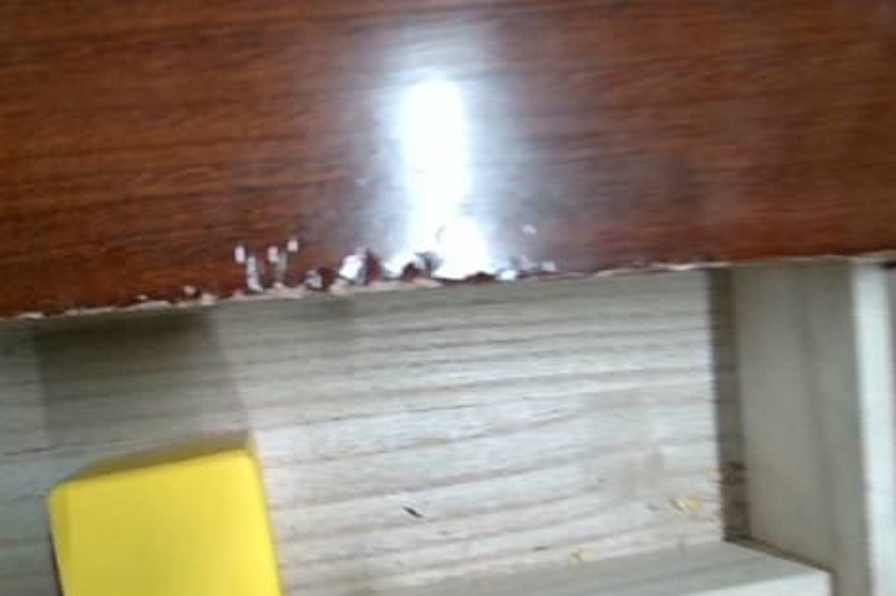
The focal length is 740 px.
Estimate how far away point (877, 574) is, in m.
0.196
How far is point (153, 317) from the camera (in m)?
0.217
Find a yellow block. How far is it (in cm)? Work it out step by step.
Position in the image: (161, 530)
Opposite edges: (60, 580), (271, 539)
Span in the image = sqrt((271 - 60)^2 + (580 - 539)^2) = 215 px
Real span: about 4.9 cm
Depth = focal length * real span / span in the image = 740 * 4.9 / 215 = 16.9 cm
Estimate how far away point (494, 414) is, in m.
0.232
